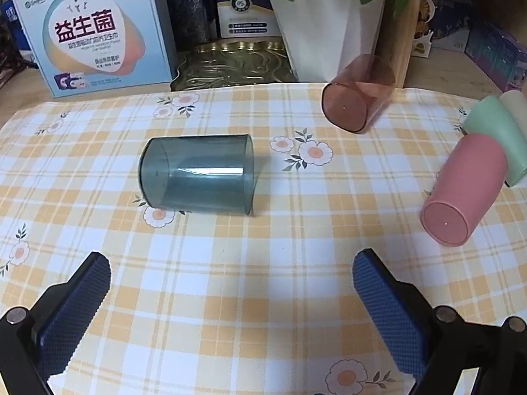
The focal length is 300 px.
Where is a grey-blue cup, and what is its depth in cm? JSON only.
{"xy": [192, 174], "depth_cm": 23.6}
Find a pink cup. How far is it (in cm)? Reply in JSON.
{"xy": [472, 178], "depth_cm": 19.8}
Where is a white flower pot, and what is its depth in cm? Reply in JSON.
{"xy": [326, 27], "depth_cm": 33.0}
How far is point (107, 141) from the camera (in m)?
0.367
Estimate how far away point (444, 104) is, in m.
0.362
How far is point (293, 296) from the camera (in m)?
0.213
